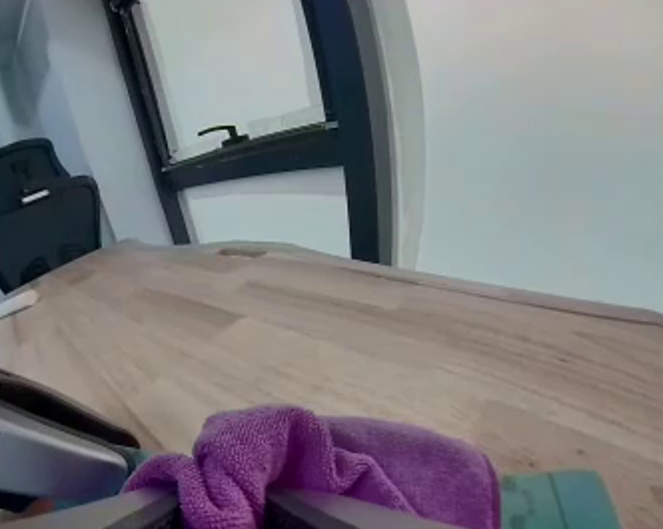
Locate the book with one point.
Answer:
(570, 526)

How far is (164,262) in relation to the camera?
1.785 feet

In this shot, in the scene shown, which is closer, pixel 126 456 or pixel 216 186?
pixel 126 456

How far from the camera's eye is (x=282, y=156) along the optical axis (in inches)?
33.11

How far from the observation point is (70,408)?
4.64 inches

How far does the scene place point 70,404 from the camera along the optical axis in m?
0.121

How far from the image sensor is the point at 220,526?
0.060 m

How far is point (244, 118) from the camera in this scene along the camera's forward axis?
3.018 ft

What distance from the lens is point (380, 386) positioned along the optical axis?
207 millimetres

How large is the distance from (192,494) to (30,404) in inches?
5.45

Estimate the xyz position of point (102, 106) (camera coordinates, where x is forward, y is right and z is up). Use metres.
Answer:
(0.938, -0.826, 0.680)

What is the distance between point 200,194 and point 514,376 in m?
1.193

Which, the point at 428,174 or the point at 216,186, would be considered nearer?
the point at 428,174

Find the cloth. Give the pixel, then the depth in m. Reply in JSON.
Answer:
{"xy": [300, 458], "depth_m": 0.092}

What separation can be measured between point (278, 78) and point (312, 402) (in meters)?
0.873

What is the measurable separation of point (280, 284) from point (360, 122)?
1.424 ft

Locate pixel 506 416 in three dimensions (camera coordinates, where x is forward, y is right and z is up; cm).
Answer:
(17.6, 11.8, -8.9)

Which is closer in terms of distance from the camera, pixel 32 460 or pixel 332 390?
pixel 32 460

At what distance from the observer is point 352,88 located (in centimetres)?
62.1
